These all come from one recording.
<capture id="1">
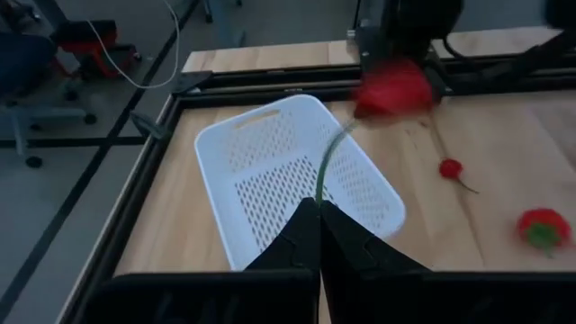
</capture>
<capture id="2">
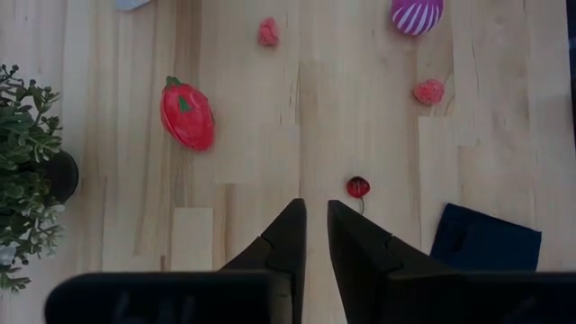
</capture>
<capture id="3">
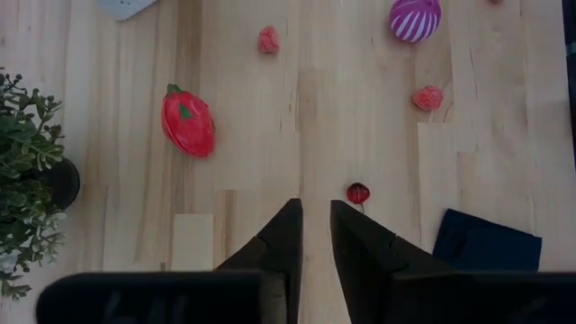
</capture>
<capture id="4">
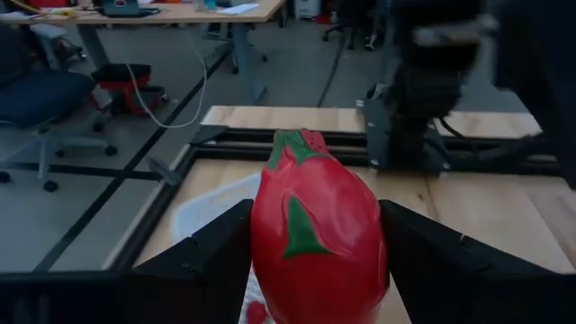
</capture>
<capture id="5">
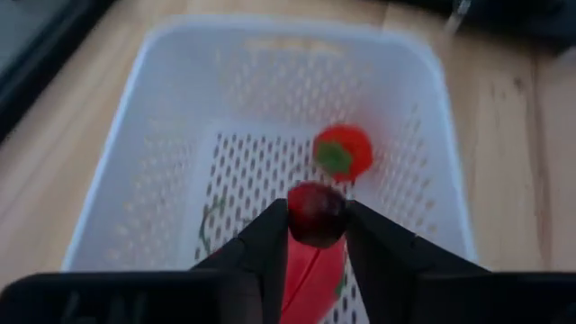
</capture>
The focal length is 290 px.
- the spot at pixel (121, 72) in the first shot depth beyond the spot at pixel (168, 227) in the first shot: 1.748 m
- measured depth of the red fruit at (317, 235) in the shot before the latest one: 0.082 m
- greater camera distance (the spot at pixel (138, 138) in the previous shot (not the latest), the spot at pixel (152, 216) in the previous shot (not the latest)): the spot at pixel (138, 138) in the previous shot (not the latest)
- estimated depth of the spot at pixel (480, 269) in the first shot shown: 0.282 m
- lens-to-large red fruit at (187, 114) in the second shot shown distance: 0.274 m
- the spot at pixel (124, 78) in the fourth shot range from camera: 2.177 m
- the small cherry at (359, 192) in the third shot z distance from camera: 0.310 m
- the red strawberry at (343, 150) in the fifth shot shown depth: 0.186 m
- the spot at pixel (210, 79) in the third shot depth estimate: 0.327 m
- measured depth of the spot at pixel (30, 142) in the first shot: 1.781 m
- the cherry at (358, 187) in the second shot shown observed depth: 0.309 m
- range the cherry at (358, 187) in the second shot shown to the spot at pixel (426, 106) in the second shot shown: 0.131 m
